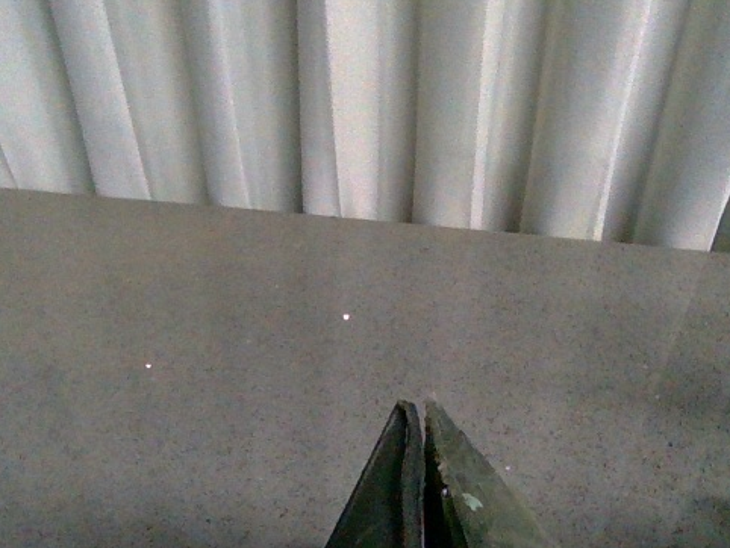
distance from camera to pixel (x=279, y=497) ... 37.4cm.
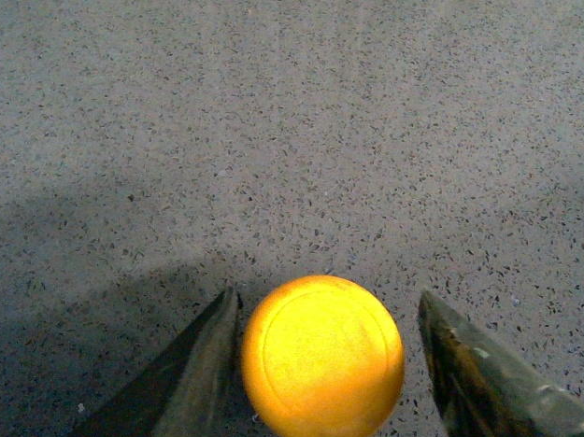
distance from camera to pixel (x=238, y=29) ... 25.1cm.
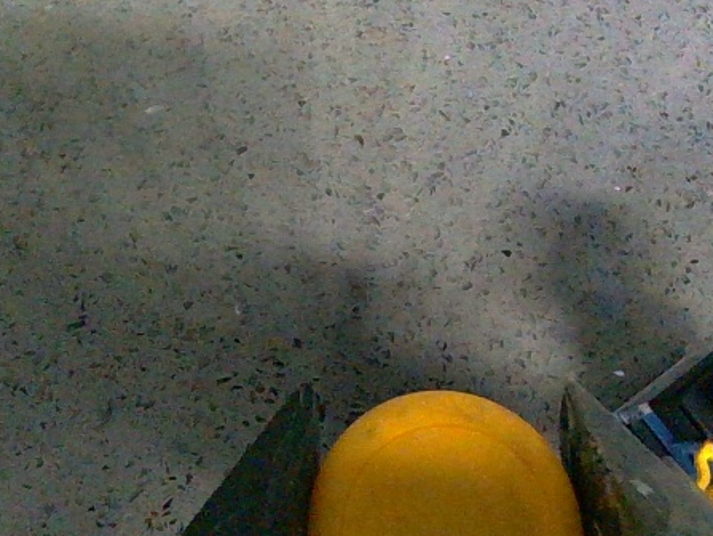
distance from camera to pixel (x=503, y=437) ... 8.2cm.
